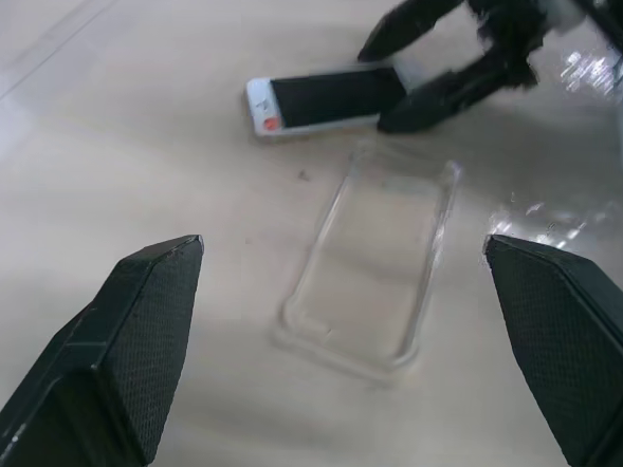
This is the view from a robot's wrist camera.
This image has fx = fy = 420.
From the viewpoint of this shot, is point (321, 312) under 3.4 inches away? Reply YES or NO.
NO.

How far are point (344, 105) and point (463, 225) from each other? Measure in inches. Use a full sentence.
Point (463, 225) lies at a distance from point (344, 105) of about 4.2 inches.

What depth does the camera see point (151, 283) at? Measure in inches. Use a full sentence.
The distance from the camera to point (151, 283) is 2.8 inches.

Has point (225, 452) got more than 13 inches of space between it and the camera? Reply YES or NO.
NO.

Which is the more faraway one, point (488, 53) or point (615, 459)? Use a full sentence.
As for point (488, 53) and point (615, 459), the farther away is point (488, 53).

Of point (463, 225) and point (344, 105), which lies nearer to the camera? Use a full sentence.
Out of point (463, 225) and point (344, 105), closest to the camera is point (463, 225).

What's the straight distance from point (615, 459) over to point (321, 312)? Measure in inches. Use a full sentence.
The vector from point (615, 459) to point (321, 312) has a length of 4.9 inches.

